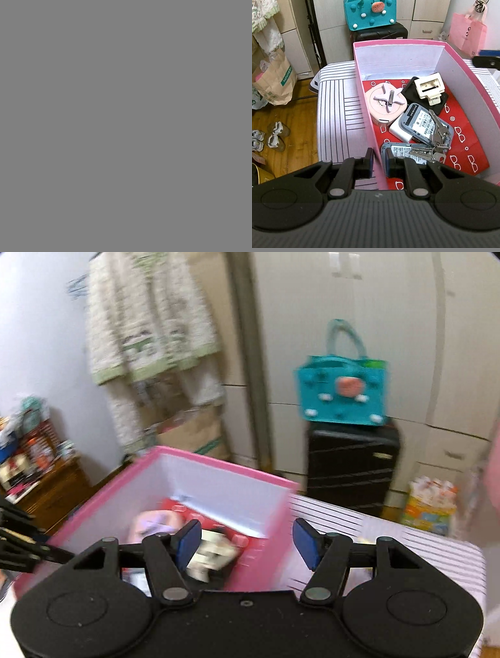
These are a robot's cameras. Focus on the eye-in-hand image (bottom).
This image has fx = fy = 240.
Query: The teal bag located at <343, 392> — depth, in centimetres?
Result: 70.6 centimetres.
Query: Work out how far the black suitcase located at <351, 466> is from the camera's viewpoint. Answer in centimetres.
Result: 80.9 centimetres.
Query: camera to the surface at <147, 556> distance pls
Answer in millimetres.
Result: 73 millimetres.
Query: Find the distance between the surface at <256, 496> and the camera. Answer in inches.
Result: 11.0 inches.
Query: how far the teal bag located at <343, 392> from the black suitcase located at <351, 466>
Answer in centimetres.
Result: 26.9 centimetres.
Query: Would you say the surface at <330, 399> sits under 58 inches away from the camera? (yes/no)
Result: Yes.
